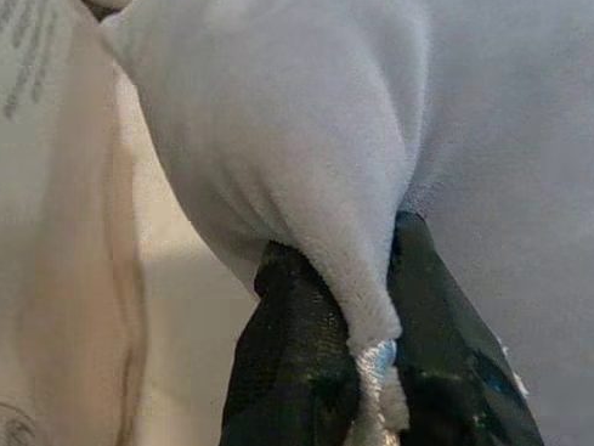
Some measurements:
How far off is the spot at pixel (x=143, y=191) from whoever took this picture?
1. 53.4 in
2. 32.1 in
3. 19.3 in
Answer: 3.
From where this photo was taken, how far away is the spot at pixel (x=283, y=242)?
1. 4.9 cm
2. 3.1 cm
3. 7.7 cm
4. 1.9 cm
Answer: 3.
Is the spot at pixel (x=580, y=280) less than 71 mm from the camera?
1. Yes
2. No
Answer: 2.
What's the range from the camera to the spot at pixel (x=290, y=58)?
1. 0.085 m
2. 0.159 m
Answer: 1.
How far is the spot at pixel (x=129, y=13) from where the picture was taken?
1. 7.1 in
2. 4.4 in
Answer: 1.
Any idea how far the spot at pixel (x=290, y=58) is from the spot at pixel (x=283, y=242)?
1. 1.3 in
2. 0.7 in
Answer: 1.
